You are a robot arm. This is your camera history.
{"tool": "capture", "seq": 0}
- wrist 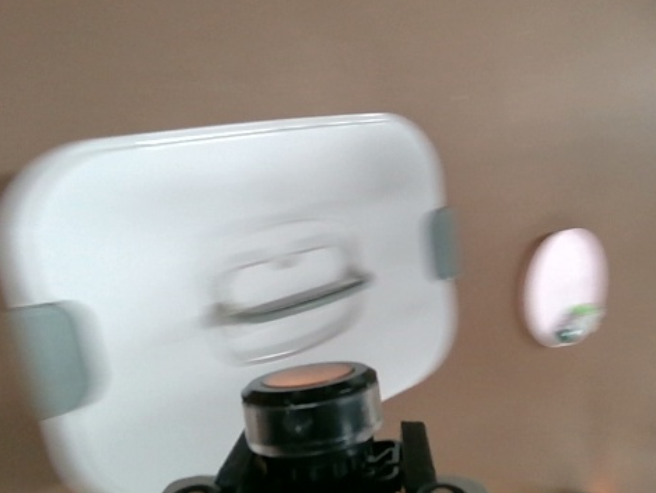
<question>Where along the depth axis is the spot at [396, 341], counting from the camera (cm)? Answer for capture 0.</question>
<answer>45.8</answer>
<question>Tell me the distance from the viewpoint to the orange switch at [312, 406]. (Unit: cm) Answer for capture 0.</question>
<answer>12.4</answer>
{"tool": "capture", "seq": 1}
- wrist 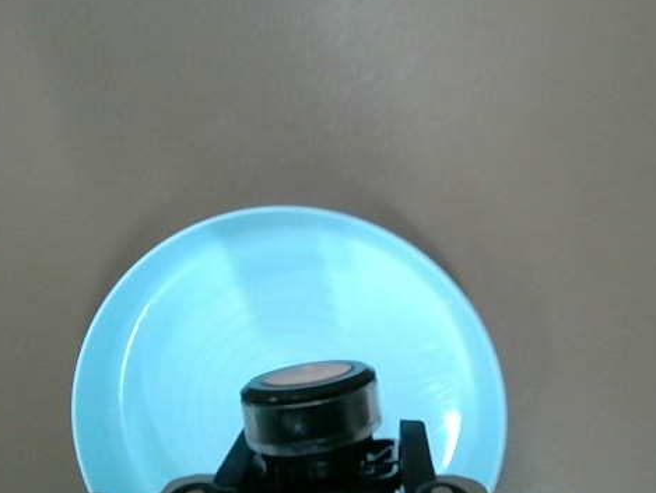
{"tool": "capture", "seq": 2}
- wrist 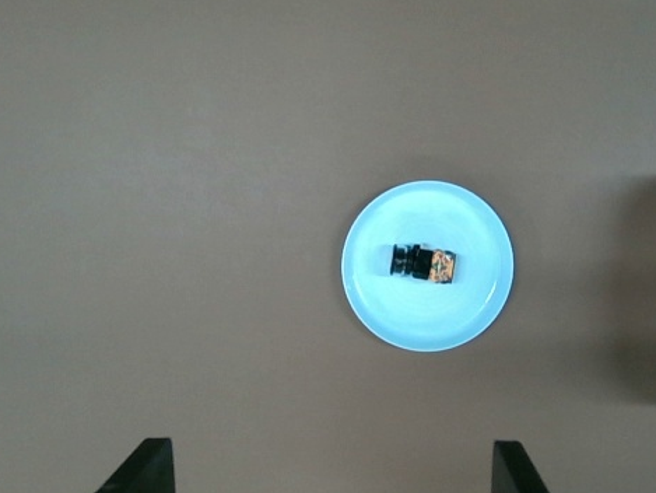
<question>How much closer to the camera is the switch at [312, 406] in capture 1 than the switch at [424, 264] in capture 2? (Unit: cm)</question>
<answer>44.7</answer>
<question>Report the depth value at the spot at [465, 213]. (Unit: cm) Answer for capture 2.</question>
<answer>58.9</answer>
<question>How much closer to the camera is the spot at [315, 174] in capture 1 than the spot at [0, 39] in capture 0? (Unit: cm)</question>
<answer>19.0</answer>
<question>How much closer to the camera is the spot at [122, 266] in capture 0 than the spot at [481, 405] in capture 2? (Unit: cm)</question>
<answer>26.4</answer>
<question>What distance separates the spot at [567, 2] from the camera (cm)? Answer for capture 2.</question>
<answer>57.2</answer>
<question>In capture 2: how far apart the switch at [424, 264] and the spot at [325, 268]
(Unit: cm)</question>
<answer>11.3</answer>
